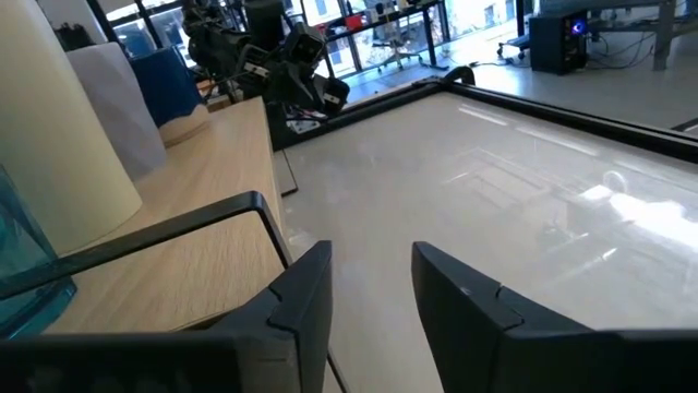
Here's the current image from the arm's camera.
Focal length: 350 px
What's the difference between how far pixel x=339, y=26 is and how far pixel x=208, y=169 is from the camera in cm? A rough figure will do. Around 386 centimeters
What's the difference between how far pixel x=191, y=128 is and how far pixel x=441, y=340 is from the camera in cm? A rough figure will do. Around 28 centimeters
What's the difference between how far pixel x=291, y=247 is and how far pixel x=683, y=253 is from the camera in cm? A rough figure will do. Around 15 centimeters
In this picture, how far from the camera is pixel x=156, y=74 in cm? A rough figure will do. Around 33 centimeters
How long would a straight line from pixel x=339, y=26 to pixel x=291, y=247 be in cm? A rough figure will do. Around 423 centimeters
